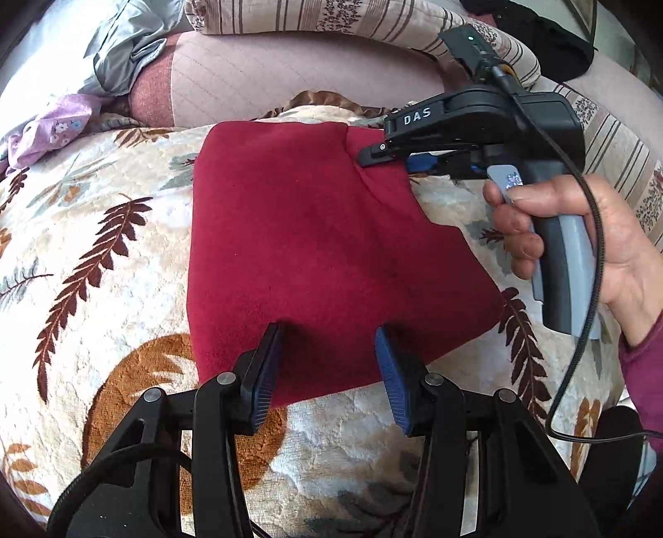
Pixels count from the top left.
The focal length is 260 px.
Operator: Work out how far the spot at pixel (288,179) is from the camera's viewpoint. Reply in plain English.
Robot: The depth is 156 mm.
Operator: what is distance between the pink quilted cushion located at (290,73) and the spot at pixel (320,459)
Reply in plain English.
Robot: roughly 533 mm
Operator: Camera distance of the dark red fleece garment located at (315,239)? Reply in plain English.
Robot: 133 mm from the camera.
